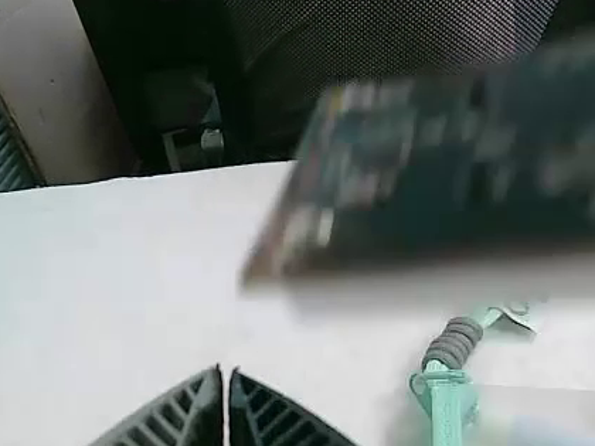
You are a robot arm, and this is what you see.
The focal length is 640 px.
> please estimate depth for the strap at (442, 412)
9.7 inches
> Pick the nearer of the spot at pixel (310, 7) and the spot at pixel (496, 333).
The spot at pixel (496, 333)
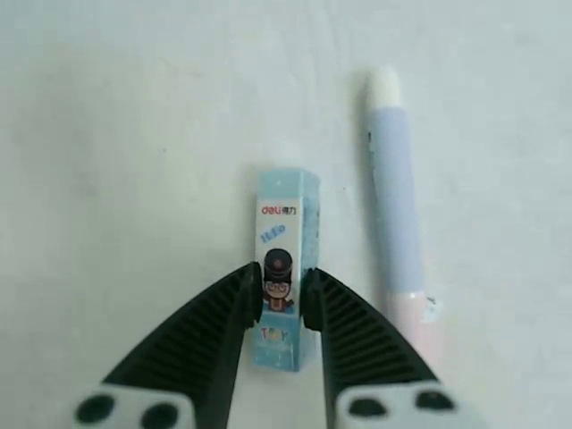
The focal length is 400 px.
> please estimate depth for the spot at pixel (548, 169)
5.8 inches
> Pick the nearer of the spot at pixel (179, 34) and the light-blue eraser at (284, 232).
The light-blue eraser at (284, 232)
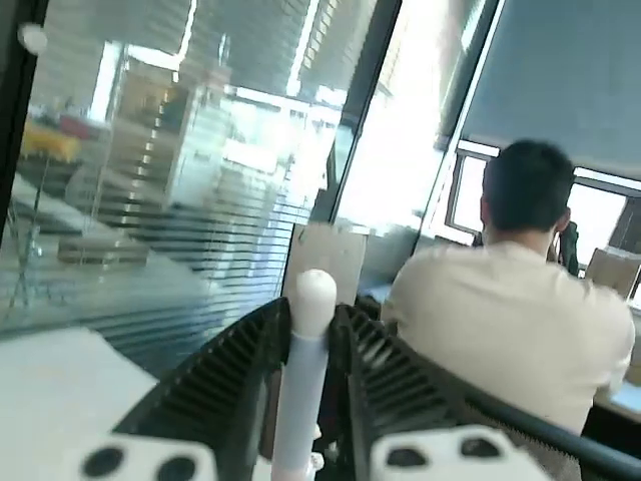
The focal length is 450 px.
> please estimate depth for the spot at pixel (204, 217)
37.5 inches
> Pick the nearer of the spot at pixel (378, 212) and the spot at pixel (549, 131).
The spot at pixel (378, 212)
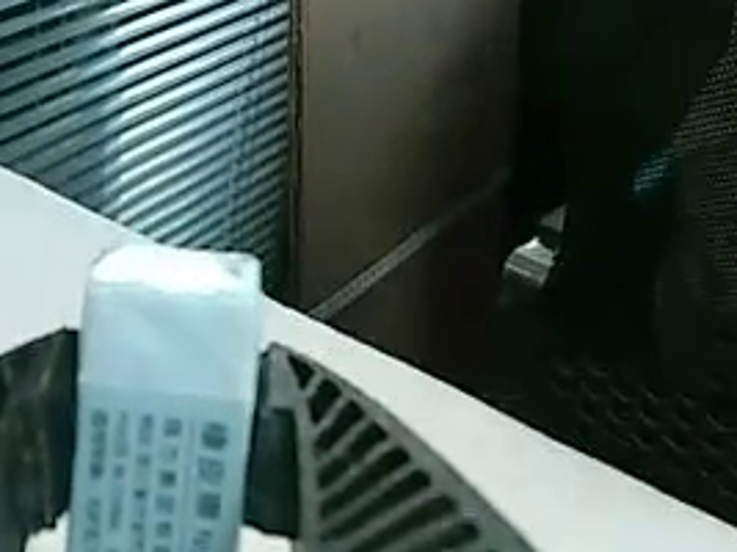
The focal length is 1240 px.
> please estimate depth for the spot at pixel (420, 418)
18.9 inches
> Pick the nearer of the spot at pixel (423, 503) and the spot at pixel (205, 75).
The spot at pixel (423, 503)
